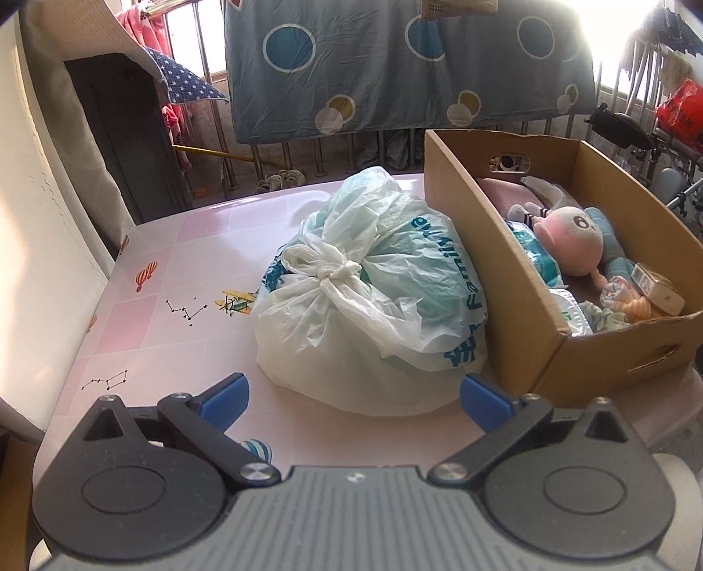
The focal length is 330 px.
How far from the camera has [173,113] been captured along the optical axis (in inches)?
47.09

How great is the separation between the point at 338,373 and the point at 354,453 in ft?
0.224

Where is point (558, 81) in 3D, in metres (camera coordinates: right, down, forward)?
(0.984, -1.057, 1.087)

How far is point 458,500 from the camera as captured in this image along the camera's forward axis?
0.051 metres

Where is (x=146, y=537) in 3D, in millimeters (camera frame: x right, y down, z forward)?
(-35, 40, 36)

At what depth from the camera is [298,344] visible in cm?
25.0

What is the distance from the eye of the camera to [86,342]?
35.9 cm

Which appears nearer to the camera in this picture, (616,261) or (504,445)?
(504,445)

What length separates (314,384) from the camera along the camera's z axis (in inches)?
9.92

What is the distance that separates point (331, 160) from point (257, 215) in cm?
114.6

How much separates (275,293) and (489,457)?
0.803 feet

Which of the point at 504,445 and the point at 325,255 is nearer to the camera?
the point at 504,445

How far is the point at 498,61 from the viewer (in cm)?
106.2

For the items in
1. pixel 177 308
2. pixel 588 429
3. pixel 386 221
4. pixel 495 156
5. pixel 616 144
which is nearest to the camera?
pixel 588 429

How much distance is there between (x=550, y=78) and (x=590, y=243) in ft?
4.666

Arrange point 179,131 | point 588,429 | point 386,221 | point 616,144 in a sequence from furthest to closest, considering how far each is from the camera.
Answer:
point 179,131
point 616,144
point 386,221
point 588,429

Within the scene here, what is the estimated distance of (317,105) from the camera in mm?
1232

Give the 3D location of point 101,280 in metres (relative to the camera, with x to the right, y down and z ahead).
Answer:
(-0.430, -0.033, 0.433)

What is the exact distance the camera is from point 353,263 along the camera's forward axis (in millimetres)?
267

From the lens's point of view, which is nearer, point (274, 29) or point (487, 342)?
point (487, 342)

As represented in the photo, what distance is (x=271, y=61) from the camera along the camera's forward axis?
1060 mm

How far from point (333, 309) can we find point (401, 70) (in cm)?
132.6

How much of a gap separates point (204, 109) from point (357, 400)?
1.601 metres
